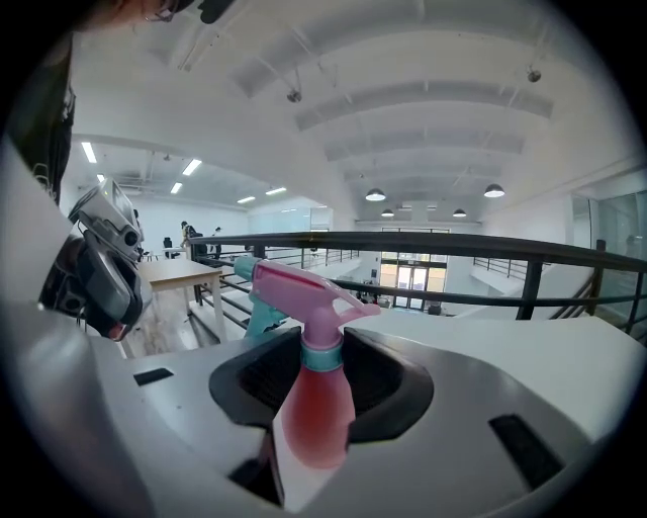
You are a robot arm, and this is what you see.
Point (244,151) — depth? I need it in centimeters. Round it. Don't use digits.
two hundred forty-seven centimetres
What's the camera depth reading for point (273,206)? I need it in centimeters. Round it. Don't use digits.
six hundred fifty-four centimetres
I need the actual distance from point (335,198) to point (349,133), not the on-screen one. I need it in centimeters. Round it. Don't use digits.
two hundred forty-three centimetres
is point (335,198) nearer to camera compared to point (232,128)
no
How far from the camera would you say point (228,133) is? I need it in centimeters. Round it. Don't use digits.
two hundred six centimetres
How far does point (244,151) sit from point (451,197)? I need it in centimeters. Round it. Don't use digits.
seven hundred sixty-three centimetres
I'd like the distance from the camera to point (349,133). I need it in centimeters. Round it. Don't use digits.
three hundred thirty-five centimetres
Point (451,197) — depth? I need it in centimeters. Round it. Don't use digits.
five hundred twenty-four centimetres
